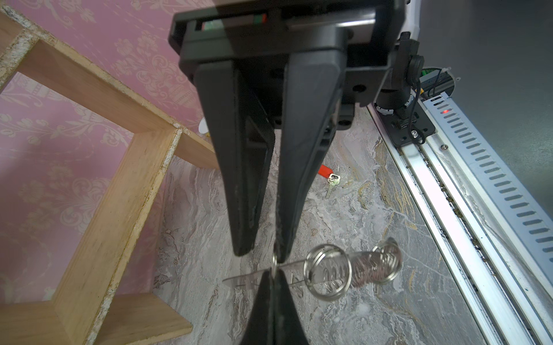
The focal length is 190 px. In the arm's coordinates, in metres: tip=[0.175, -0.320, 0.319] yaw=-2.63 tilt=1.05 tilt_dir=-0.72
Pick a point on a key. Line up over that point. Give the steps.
Key: pixel (333, 178)
Going straight down, the gripper lands at: (361, 279)
Gap right in the image ≈ -0.019 m
Gap up in the image ≈ 0.182 m
Image right, in the arm's axes = (cos(yaw), sin(yaw)) = (cos(-2.63), sin(-2.63)) = (-0.872, -0.490)
Image up, in the arm's axes = (-sin(yaw), cos(yaw)) = (0.490, -0.872)
Move = gap right × image right + gap up × image up = -0.019 × (-0.872, -0.490) + 0.182 × (0.490, -0.872) = (0.106, -0.149) m
Target = tip + move = (0.175, -0.320) + (0.106, -0.149) = (0.281, -0.469) m
Distance to move = √(0.106² + (-0.149)²) = 0.183 m
Lined up before the move (within 0.02 m)? 0.183 ≥ 0.02, so no
